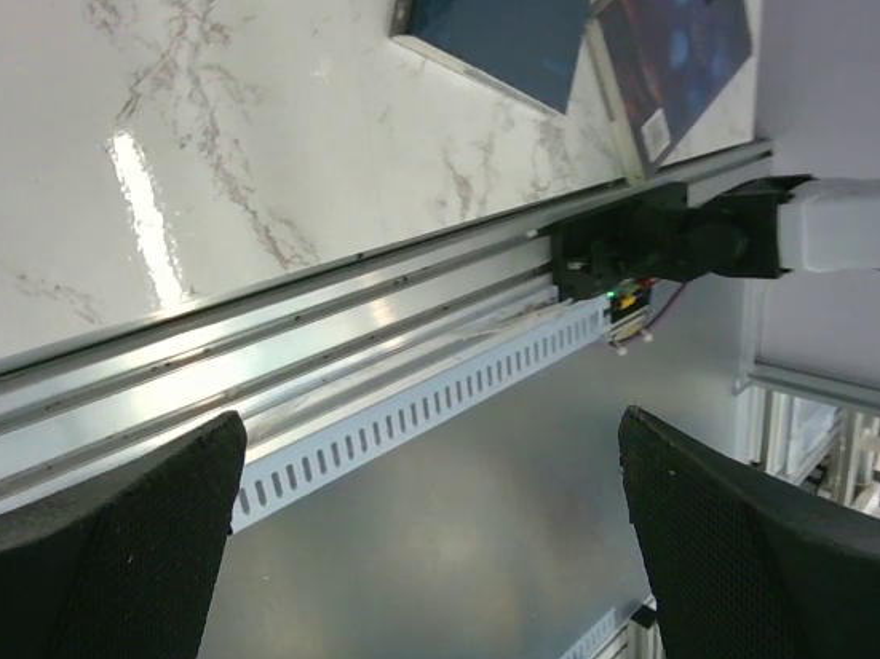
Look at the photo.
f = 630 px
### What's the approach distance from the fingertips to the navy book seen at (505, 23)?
13.2 inches

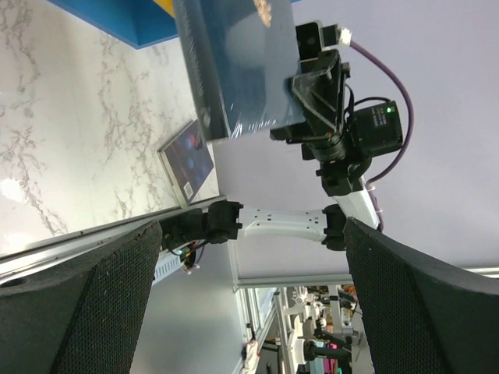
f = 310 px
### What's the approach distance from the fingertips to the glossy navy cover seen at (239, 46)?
4.9 inches

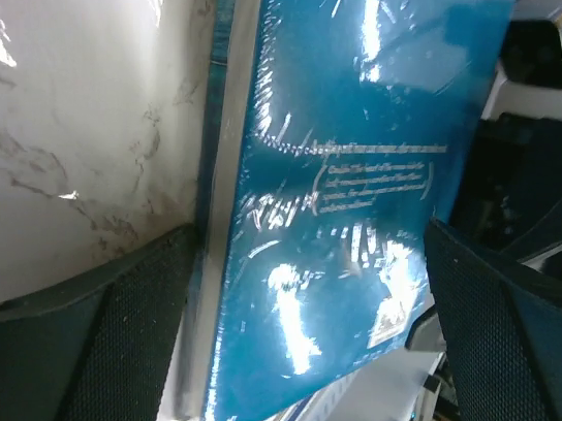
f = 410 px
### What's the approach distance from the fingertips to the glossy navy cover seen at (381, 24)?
2.0 inches

